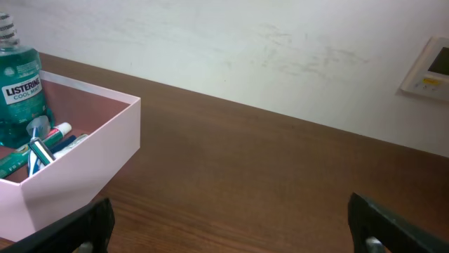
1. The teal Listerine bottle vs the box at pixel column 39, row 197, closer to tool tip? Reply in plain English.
Between the teal Listerine bottle and the box, the closer to the fingers is the box.
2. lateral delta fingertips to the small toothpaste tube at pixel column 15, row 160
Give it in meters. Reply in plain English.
Lining my fingers up with the small toothpaste tube at pixel column 15, row 160 takes a sideways move of 0.269 meters left.
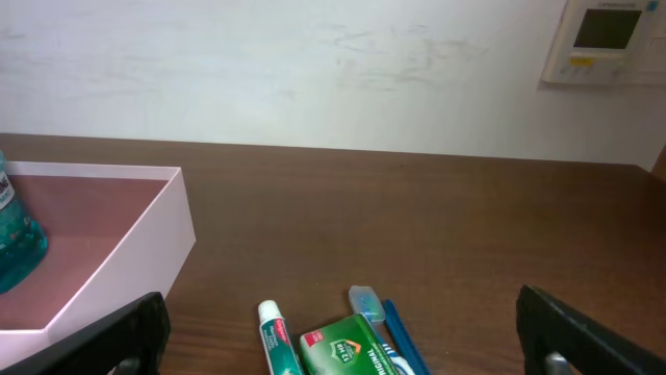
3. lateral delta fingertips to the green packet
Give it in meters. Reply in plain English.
Lining my fingers up with the green packet takes a sideways move of 0.007 meters right.
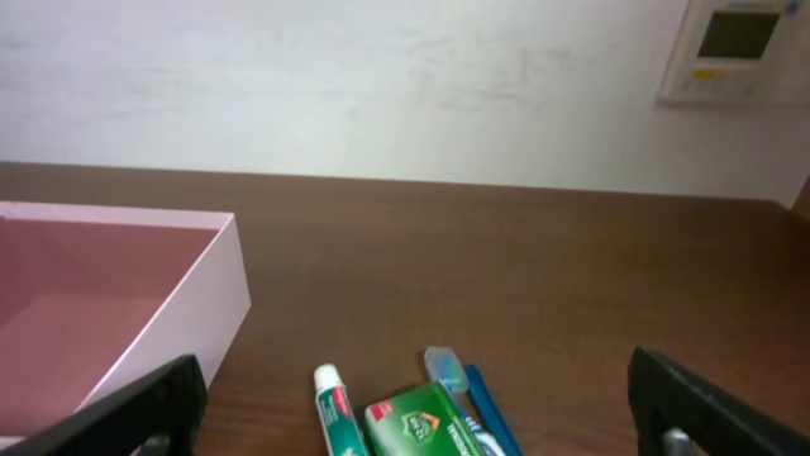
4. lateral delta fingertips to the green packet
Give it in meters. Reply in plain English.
Lining my fingers up with the green packet takes a sideways move of 0.007 meters right.
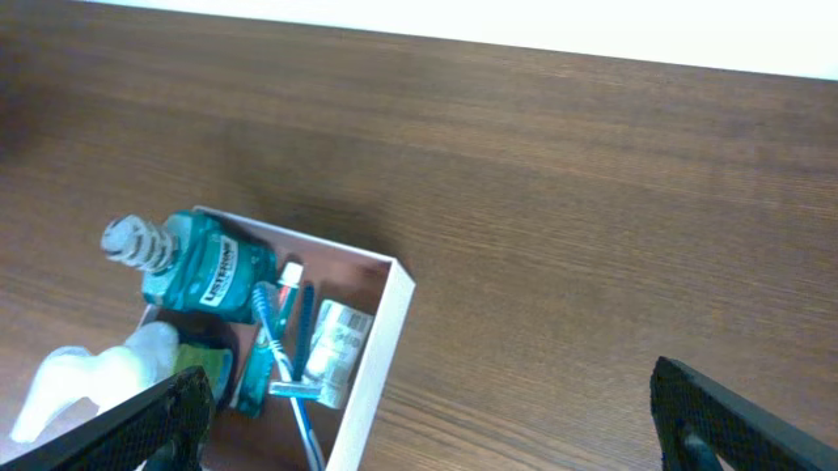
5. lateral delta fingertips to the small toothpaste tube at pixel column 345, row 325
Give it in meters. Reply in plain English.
Lining my fingers up with the small toothpaste tube at pixel column 345, row 325 takes a sideways move of 0.064 meters left.
